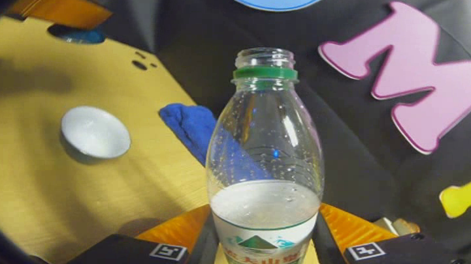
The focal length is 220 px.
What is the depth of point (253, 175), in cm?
9.9
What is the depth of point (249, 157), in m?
0.099
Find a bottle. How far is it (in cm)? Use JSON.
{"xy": [266, 151], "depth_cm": 9.8}
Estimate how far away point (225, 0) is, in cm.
49.4
